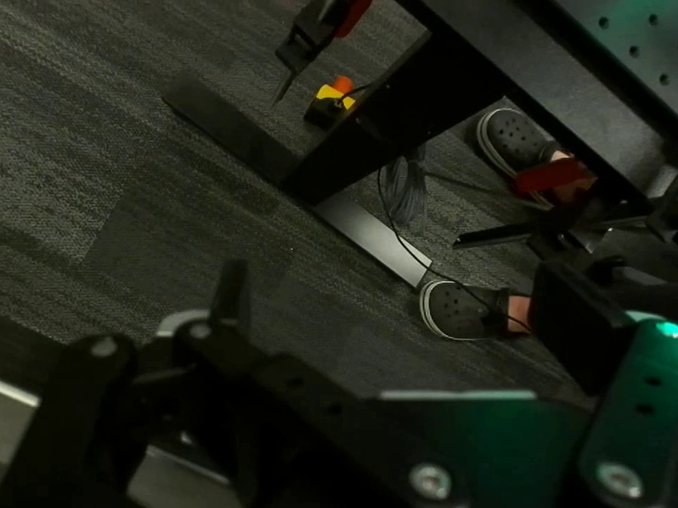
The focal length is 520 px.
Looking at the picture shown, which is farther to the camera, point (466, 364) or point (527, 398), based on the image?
point (466, 364)

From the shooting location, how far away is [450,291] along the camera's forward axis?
1216 millimetres

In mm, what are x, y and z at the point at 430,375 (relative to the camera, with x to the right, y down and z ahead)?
(208, 279, 1209)

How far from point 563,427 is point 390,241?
1113mm

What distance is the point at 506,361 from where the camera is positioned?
1.268 metres

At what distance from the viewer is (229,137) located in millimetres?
1136

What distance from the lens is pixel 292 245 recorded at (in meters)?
1.144

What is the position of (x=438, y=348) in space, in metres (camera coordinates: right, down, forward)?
(0.227, 0.220, 1.220)

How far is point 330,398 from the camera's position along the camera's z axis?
0.281 feet

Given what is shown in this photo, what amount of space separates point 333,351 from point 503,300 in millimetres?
408

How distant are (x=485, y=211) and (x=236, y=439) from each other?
4.139 ft

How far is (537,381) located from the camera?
1.292 m

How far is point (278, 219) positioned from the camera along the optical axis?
1.143 metres

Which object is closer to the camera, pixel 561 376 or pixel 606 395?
pixel 606 395

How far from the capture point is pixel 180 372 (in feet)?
0.352

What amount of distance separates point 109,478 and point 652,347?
4.19 inches

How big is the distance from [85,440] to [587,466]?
0.240 feet

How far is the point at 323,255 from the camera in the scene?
1163mm

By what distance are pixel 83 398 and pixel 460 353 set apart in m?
1.211

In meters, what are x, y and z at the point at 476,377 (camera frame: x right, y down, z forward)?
(0.320, 0.290, 1.243)

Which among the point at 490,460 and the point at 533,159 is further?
the point at 533,159
